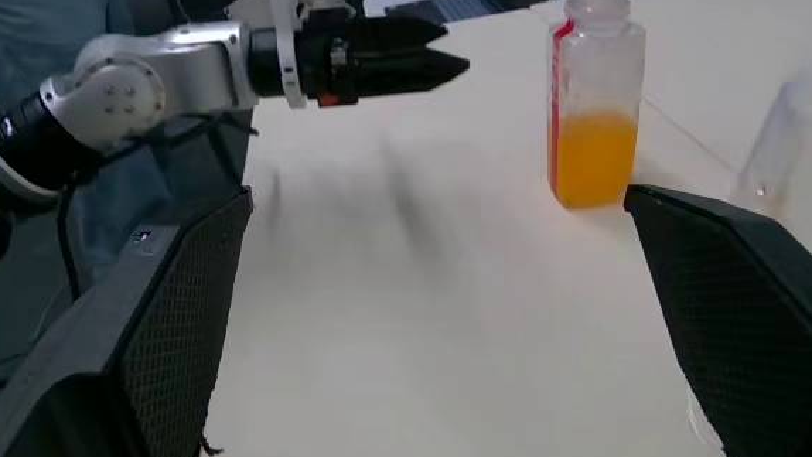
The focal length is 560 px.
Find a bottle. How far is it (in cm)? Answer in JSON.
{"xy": [596, 51], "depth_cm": 34.6}
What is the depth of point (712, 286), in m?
0.078
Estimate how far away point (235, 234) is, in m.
0.095
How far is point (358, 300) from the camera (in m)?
0.359
